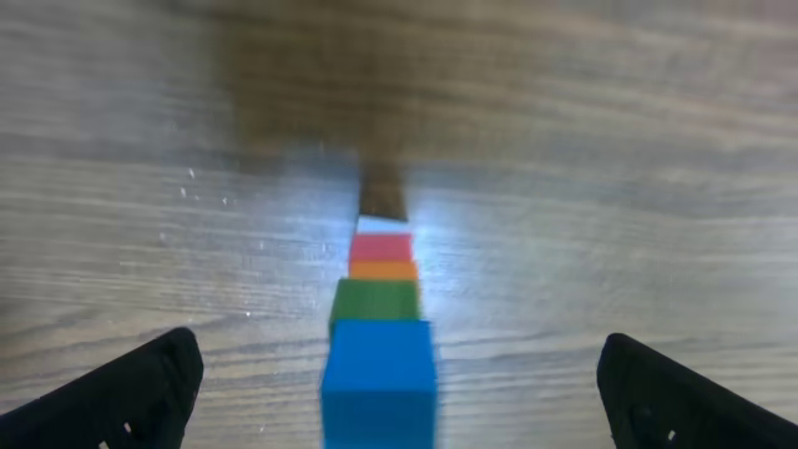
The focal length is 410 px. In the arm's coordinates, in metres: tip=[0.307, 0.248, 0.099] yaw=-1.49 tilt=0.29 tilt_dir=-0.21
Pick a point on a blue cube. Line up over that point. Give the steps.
Blue cube: pixel (380, 378)
Going straight down, the gripper lands at: (400, 327)
Error right in the picture ≈ -0.004 m
Error up in the picture ≈ -0.005 m
Picture right, in the arm's axes = (cos(yaw), sin(yaw)) = (cos(-1.49), sin(-1.49)) = (0.081, -0.997)
Picture up, in the arm's axes = (-sin(yaw), cos(yaw)) = (0.997, 0.081)
Move = error right × picture right + error up × picture up = -0.004 × (0.081, -0.997) + (-0.005) × (0.997, 0.081) = (-0.005, 0.004) m
Target = tip + move = (0.307, 0.248) + (-0.005, 0.004) = (0.302, 0.252) m
Length of the move = √((-0.005)² + 0.004²) = 0.006 m
Lined up to begin with (within 0.02 m)? 0.006 < 0.02, so yes
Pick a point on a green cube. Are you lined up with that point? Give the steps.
Green cube: pixel (369, 299)
Going straight down, the gripper lands at: (400, 327)
Error right in the picture ≈ -0.009 m
Error up in the picture ≈ -0.001 m
Picture right, in the arm's axes = (cos(yaw), sin(yaw)) = (cos(-1.49), sin(-1.49)) = (0.081, -0.997)
Picture up, in the arm's axes = (-sin(yaw), cos(yaw)) = (0.997, 0.081)
Move = error right × picture right + error up × picture up = -0.009 × (0.081, -0.997) + (-0.001) × (0.997, 0.081) = (-0.002, 0.009) m
Target = tip + move = (0.307, 0.248) + (-0.002, 0.009) = (0.305, 0.257) m
Length of the move = √((-0.002)² + 0.009²) = 0.009 m
Lined up (within 0.02 m)? 0.009 < 0.02, so yes
